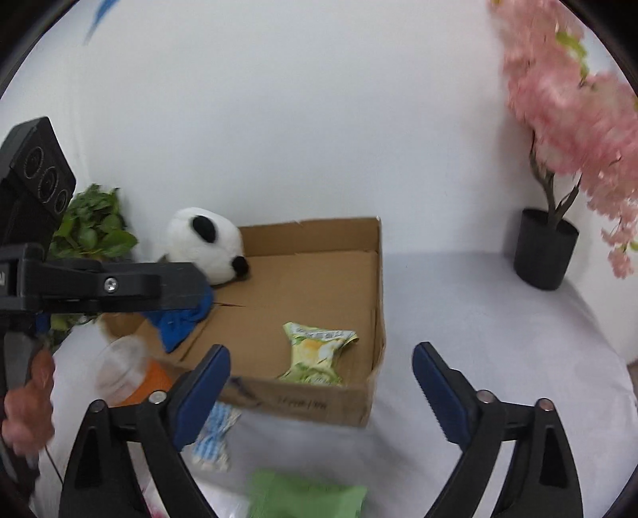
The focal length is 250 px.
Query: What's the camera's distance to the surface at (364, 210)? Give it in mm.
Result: 422 millimeters
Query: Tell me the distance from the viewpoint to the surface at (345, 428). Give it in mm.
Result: 197 millimeters
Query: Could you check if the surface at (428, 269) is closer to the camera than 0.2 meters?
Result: no
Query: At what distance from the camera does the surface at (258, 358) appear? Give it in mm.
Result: 284 millimeters
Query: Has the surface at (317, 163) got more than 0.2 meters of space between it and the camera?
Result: yes
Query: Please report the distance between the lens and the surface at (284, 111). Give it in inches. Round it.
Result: 14 inches
